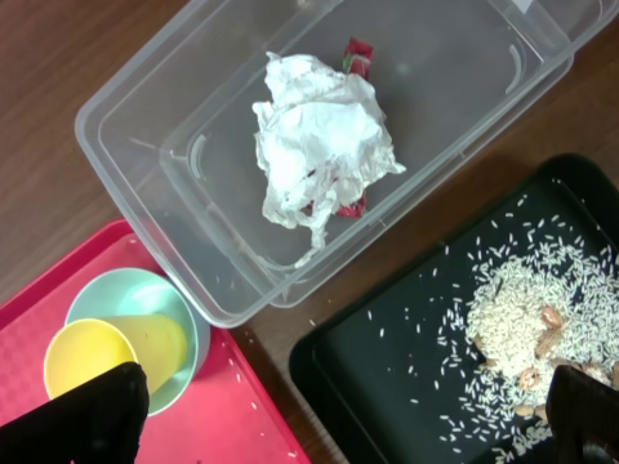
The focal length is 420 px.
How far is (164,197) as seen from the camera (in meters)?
0.34

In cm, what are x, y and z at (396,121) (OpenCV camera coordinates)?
(7.4, -9.2, 34.5)

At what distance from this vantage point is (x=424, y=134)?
34.0 cm

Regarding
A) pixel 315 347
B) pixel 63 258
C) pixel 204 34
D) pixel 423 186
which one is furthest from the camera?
pixel 63 258

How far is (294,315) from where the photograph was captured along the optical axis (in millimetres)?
364

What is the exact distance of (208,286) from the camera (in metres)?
0.28

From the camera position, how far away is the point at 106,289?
364 mm

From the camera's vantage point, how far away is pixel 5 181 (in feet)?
1.45

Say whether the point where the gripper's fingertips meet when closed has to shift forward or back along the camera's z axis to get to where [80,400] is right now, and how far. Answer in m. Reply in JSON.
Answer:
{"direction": "back", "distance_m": 0.018}

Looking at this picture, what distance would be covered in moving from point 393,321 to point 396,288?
0.03 meters

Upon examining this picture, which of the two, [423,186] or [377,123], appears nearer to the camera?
[377,123]

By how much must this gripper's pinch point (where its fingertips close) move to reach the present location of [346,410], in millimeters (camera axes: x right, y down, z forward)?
(23, 115, 254)

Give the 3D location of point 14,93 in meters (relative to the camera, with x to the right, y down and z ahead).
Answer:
(-0.293, -0.139, 0.442)

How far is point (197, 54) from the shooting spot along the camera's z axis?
1.042ft

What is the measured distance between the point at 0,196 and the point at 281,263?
299 millimetres

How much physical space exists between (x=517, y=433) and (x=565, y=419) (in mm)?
283

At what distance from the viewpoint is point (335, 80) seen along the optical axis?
1.006 ft

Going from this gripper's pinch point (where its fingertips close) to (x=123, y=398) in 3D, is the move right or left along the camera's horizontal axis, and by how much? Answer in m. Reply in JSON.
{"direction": "left", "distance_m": 0.046}

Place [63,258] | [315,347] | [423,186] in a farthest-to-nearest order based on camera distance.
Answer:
[63,258], [315,347], [423,186]

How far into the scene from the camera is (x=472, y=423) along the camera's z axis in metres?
0.32

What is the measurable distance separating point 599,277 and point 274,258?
0.857ft

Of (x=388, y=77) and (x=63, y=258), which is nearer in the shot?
(x=388, y=77)

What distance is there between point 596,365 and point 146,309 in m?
0.37

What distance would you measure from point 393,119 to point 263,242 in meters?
0.15

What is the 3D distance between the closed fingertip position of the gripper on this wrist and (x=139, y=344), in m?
0.25

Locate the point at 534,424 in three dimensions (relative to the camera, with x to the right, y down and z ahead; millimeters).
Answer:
(176, 151, 311)

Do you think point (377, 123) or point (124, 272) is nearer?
point (377, 123)
